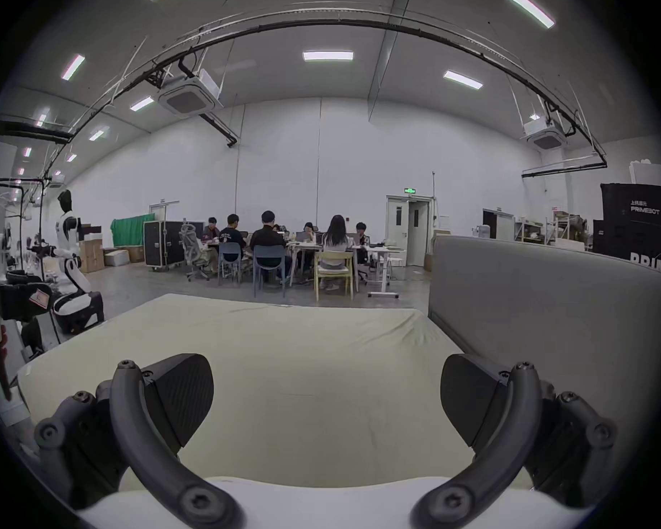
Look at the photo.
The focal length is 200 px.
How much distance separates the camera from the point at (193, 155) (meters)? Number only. 5.457
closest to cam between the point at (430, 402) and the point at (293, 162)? point at (430, 402)
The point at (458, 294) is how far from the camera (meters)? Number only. 0.896
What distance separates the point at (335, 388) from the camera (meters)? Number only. 0.605
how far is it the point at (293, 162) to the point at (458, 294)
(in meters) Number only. 5.930
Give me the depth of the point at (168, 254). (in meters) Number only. 4.240
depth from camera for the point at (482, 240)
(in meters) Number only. 0.717
